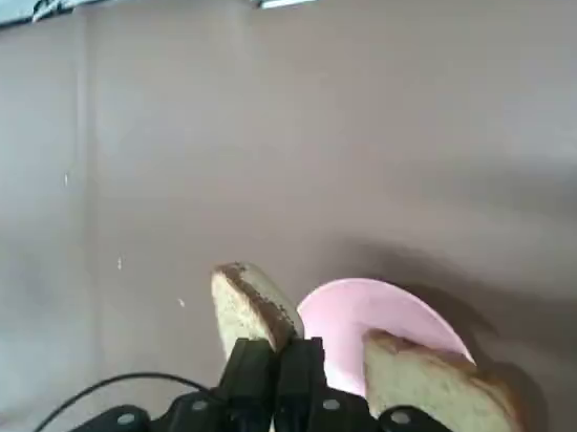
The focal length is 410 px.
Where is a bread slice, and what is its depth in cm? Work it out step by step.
Pixel: (445, 385)
Edges: (365, 364), (523, 430)
Size in pixels = sqrt((523 - 365)^2 + (430 - 364)^2) = 171 px
Physical size: about 12.6 cm
Depth = focal length * physical size / size in pixels = 410 * 12.6 / 171 = 30.2 cm
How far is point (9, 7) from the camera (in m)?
0.822
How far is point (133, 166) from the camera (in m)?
0.605
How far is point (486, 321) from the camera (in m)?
0.315
